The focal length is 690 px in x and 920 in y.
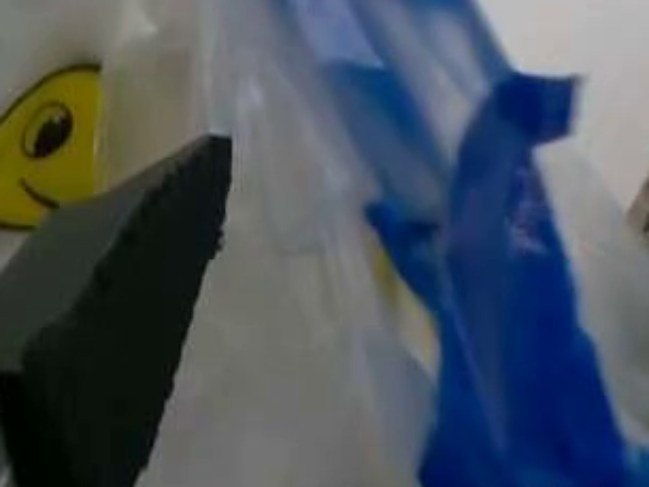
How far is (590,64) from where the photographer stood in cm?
49.1

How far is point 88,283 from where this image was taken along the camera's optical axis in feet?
0.289

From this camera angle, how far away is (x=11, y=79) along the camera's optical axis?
10.94 inches

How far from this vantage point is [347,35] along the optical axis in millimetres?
162

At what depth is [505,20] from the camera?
0.430 meters

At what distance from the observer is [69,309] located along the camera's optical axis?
0.085m

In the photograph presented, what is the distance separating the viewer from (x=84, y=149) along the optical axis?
317 mm

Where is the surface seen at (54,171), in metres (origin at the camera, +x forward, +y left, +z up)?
(0.312, 0.113, 0.024)

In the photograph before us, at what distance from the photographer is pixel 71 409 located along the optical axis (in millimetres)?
85

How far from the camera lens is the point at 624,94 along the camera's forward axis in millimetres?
527
